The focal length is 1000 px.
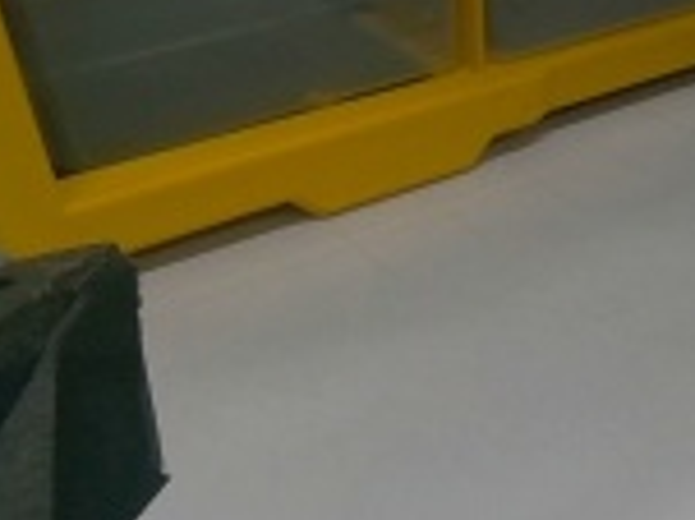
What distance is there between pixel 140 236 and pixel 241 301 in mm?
29

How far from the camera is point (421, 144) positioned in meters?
0.291

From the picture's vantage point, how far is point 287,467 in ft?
0.672

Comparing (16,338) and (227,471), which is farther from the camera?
(227,471)

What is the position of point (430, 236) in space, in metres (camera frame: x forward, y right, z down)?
(0.276, 0.023, -0.006)

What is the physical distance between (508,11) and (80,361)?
237mm

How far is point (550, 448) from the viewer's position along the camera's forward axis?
0.199 meters

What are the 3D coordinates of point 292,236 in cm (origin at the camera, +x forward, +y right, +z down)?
(28.2, -1.3, -0.6)

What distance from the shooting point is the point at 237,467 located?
8.14 inches

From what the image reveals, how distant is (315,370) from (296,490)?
38 mm

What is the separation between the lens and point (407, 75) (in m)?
0.292

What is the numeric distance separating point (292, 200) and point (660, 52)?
0.137 meters

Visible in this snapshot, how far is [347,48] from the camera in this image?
0.918 ft

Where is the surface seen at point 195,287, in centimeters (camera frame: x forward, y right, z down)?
(26.4, -3.6, 0.7)

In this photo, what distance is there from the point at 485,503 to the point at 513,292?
0.074m

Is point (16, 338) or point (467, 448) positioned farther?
point (467, 448)

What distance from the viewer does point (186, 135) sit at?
0.268 m

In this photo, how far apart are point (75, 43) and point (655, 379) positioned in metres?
0.148

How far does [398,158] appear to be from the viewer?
0.289 m

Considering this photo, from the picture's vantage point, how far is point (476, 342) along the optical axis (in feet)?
0.763
